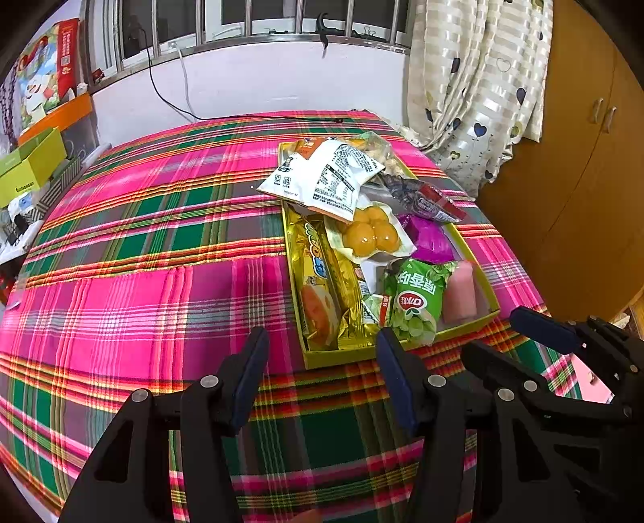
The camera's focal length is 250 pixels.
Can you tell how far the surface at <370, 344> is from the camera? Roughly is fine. 15 cm.
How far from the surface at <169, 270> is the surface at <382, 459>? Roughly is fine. 23 cm.
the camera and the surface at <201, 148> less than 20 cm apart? No.
